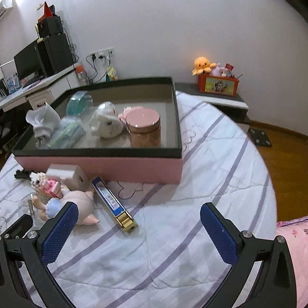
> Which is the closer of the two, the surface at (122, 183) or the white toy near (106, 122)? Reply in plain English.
Of the white toy near (106, 122) and the surface at (122, 183), the one nearer the lens is the surface at (122, 183).
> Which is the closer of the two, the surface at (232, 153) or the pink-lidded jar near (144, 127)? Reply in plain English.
Of the pink-lidded jar near (144, 127) and the surface at (232, 153), the one nearer the lens is the pink-lidded jar near (144, 127).
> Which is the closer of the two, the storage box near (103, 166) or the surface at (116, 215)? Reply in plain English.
Of the surface at (116, 215) and the storage box near (103, 166), the one nearer the lens is the surface at (116, 215).
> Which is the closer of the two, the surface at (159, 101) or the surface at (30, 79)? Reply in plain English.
Of the surface at (30, 79) and the surface at (159, 101), the one nearer the lens is the surface at (159, 101).
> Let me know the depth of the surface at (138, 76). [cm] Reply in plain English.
The surface at (138, 76) sits 124.0 centimetres from the camera.
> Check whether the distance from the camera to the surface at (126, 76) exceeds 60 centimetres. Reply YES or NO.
YES.
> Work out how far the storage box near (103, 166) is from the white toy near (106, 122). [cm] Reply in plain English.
As the crow flies, the storage box near (103, 166) to the white toy near (106, 122) is 8.3 centimetres.
